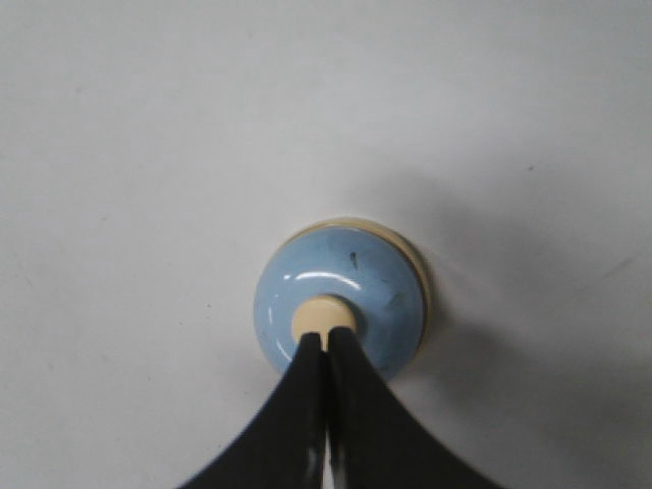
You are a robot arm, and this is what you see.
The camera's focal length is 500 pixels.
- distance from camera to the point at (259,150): 19.9 cm
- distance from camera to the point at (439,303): 19.0 cm
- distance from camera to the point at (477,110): 18.3 cm
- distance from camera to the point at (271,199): 20.0 cm
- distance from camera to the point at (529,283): 18.4 cm
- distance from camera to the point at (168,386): 21.3 cm
